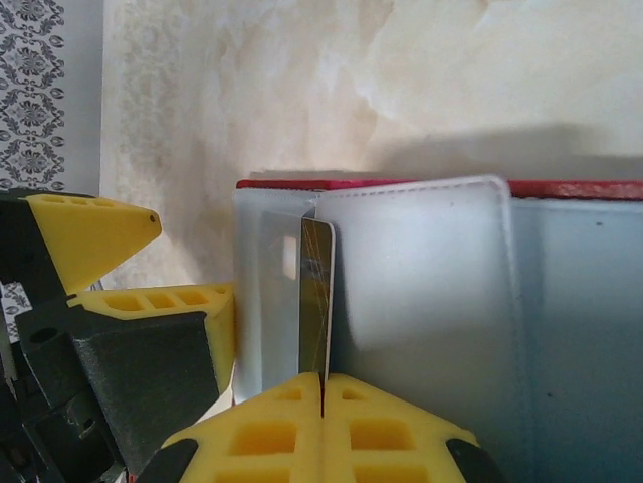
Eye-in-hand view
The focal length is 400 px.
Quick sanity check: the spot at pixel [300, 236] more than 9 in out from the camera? No.
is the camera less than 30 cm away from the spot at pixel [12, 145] No.
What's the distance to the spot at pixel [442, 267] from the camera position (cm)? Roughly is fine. 8
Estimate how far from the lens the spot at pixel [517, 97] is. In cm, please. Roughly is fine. 7
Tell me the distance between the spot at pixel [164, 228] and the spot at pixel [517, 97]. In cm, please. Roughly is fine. 24
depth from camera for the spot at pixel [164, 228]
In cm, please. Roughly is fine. 26
